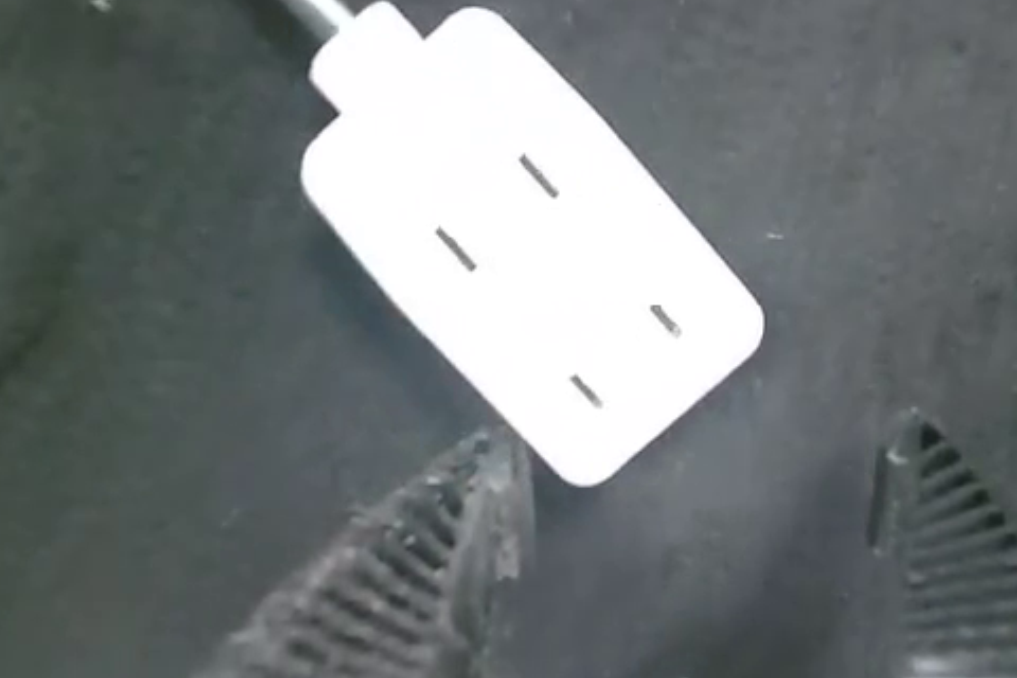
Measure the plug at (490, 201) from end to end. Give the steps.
True size ≈ 5.8 cm
Endpoints: (341, 30), (677, 417)
Size in the image = √((677 - 341)² + (417 - 30)²) = 513 px
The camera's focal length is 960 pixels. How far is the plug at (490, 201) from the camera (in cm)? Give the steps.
Distance from the camera = focal length × true size / size in the image = 960 × 5.8 / 513 = 10.9 cm
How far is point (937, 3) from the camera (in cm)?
12.4
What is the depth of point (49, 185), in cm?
11.6
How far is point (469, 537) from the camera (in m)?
0.10
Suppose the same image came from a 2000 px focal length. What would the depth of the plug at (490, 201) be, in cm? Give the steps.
Distance from the camera = focal length × true size / size in the image = 2000 × 5.8 / 513 = 22.6 cm
